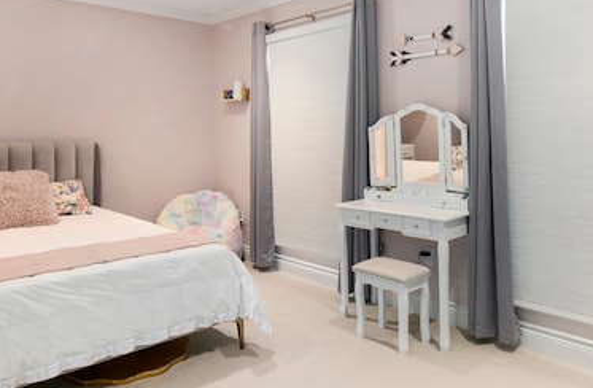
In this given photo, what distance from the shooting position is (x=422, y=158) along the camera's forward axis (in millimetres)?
3445

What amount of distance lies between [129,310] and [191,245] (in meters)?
0.49

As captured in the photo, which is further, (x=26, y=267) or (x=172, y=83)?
(x=172, y=83)

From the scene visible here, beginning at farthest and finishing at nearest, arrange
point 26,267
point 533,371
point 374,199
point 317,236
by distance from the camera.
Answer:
point 317,236 > point 374,199 > point 533,371 > point 26,267

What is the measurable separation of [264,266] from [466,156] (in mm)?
2251

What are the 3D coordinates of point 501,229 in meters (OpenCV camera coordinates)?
(1.19, 0.20, 3.00)

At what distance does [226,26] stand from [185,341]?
326 centimetres

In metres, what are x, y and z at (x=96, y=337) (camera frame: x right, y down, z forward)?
(-0.94, 0.66, 2.37)

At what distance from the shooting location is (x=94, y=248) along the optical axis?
8.66 feet

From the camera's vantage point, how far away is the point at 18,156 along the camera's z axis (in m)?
3.91

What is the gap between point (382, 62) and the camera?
12.1 ft

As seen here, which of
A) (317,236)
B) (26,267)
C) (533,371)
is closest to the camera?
(26,267)

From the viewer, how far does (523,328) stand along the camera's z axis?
3.09 metres

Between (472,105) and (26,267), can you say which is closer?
(26,267)

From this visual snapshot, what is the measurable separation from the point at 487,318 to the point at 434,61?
1669 millimetres

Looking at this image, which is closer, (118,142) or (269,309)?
(269,309)

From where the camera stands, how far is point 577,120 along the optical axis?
2.76m

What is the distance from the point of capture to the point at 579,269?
9.31 ft

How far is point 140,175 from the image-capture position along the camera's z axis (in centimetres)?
481

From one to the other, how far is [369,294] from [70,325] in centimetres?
219

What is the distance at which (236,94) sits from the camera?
4.84m

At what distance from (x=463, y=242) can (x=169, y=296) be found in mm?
1918

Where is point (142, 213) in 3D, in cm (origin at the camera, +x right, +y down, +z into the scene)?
(-151, 19, 487)
